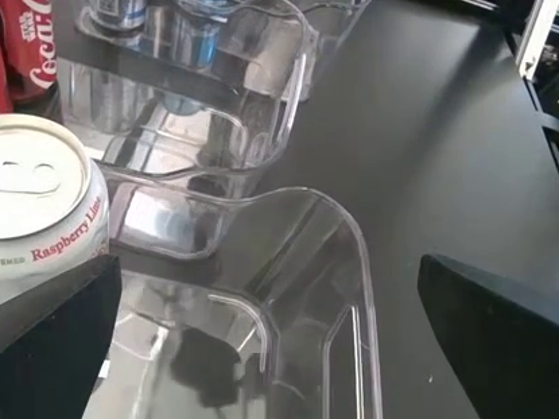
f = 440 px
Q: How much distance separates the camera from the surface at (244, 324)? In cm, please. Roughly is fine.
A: 27cm
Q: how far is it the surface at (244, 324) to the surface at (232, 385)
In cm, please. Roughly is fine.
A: 4cm
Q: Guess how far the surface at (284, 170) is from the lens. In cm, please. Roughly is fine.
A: 35cm
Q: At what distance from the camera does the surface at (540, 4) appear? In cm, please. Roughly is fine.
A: 54cm
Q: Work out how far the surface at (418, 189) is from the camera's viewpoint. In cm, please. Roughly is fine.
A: 38cm
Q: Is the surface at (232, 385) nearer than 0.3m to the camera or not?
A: Yes
